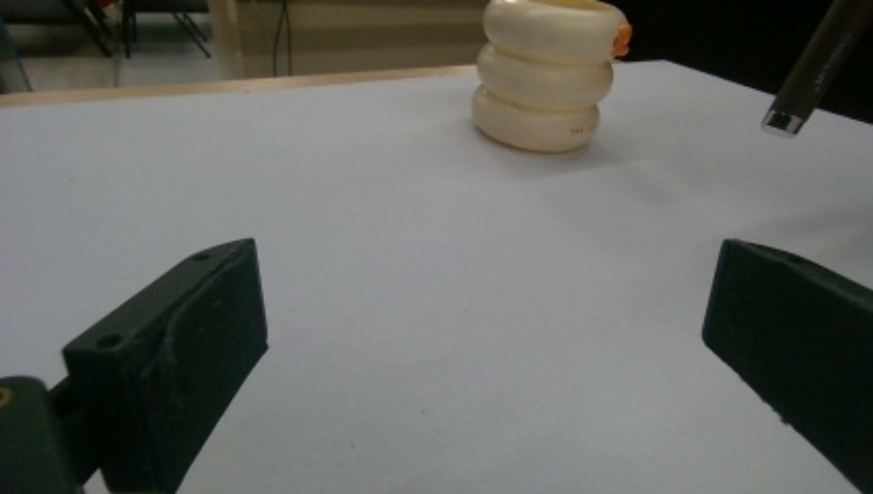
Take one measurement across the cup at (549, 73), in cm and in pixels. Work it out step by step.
True size: about 9.5 cm
Endpoints: (479, 64), (609, 82)
Apparent size = sqrt((609 - 479)^2 + (82 - 64)^2) = 131 px
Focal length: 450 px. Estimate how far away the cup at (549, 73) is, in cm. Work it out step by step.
Distance = focal length * true size / apparent size = 450 * 9.5 / 131 = 32.6 cm
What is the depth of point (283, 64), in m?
1.467
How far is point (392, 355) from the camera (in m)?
0.173
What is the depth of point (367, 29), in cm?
153.1
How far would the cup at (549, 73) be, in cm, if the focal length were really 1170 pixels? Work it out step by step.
Distance = focal length * true size / apparent size = 1170 * 9.5 / 131 = 84.8 cm
